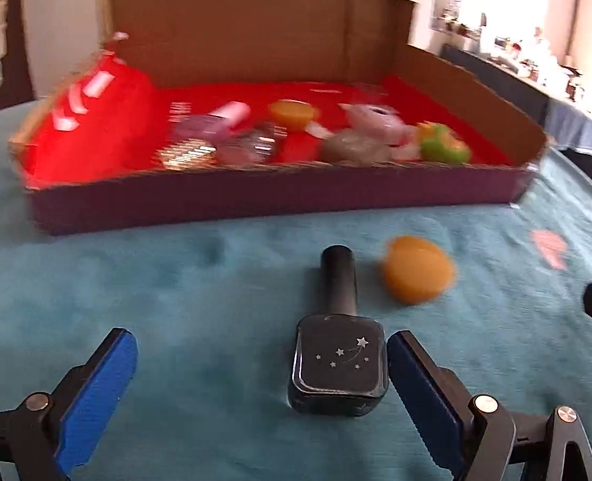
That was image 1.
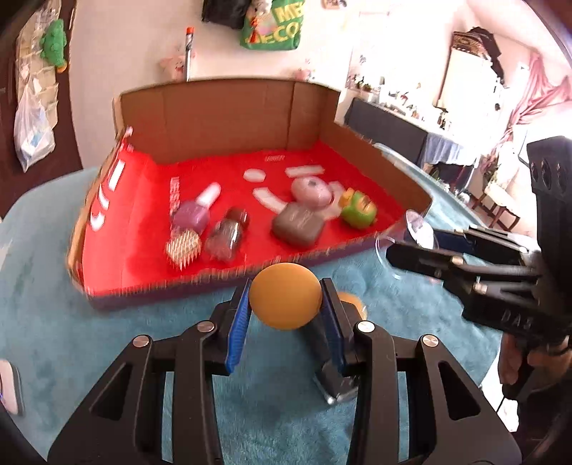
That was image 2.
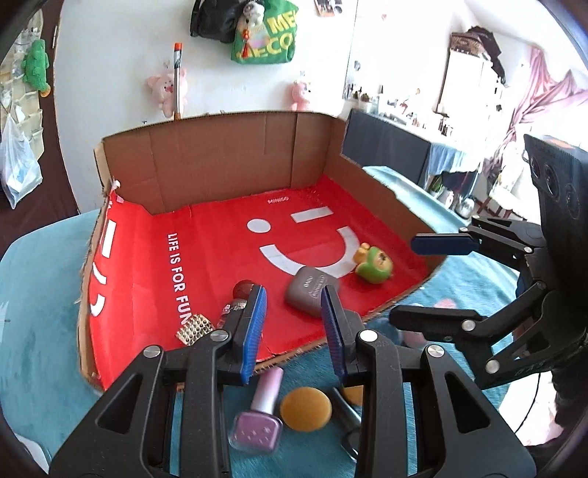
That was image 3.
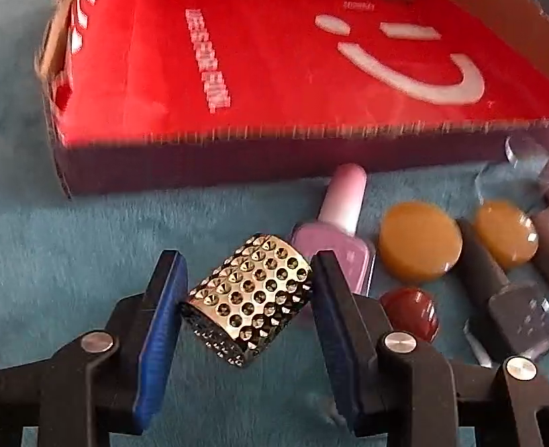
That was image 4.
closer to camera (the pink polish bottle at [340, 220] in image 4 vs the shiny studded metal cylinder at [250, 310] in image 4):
The shiny studded metal cylinder
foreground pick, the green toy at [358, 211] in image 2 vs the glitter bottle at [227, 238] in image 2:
The glitter bottle
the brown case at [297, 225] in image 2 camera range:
0.22 m
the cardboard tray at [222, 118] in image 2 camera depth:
0.31 m
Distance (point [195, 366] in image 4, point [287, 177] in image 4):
0.10 m
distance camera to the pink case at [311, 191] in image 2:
0.26 m
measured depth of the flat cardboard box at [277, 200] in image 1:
0.17 m
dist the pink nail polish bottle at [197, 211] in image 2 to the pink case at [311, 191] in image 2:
0.13 m
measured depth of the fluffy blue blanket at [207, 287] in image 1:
0.14 m
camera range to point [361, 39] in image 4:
0.31 m
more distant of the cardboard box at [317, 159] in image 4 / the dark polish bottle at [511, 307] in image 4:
The cardboard box
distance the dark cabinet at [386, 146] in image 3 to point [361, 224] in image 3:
1.13 m
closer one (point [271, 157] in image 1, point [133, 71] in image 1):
Point [271, 157] in image 1
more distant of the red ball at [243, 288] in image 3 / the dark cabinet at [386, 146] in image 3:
The dark cabinet
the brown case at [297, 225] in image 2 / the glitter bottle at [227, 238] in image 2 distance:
0.07 m
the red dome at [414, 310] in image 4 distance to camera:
0.14 m
